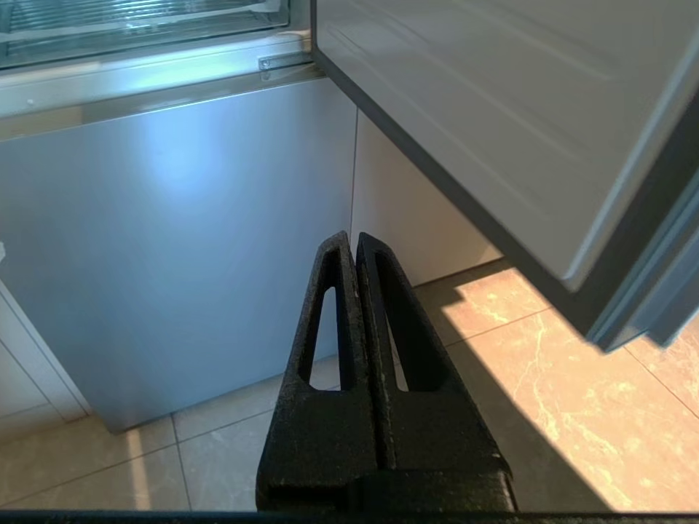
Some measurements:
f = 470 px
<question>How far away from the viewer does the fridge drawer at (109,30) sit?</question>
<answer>26 in</answer>
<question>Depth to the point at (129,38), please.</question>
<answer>26 in</answer>
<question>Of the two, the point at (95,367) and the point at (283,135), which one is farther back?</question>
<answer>the point at (95,367)</answer>
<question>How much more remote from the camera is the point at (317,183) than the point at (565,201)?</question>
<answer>20 in</answer>
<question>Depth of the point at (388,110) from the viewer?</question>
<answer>22 in</answer>
